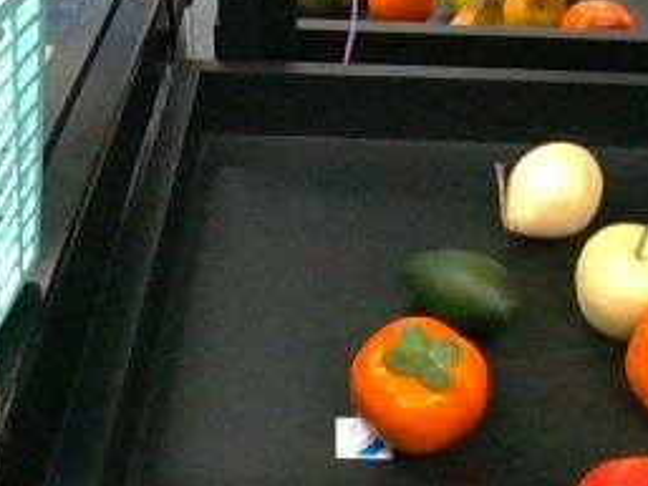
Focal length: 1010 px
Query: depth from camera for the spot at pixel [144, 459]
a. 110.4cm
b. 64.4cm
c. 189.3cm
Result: b. 64.4cm
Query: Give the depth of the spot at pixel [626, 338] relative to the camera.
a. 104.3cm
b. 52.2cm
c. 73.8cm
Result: c. 73.8cm
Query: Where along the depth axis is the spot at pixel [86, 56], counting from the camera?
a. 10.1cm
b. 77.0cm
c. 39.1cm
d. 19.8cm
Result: b. 77.0cm
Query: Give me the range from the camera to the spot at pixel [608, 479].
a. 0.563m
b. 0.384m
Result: a. 0.563m
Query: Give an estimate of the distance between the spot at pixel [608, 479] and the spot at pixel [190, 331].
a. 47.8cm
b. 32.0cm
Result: b. 32.0cm
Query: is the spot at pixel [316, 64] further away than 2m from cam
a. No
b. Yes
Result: a. No
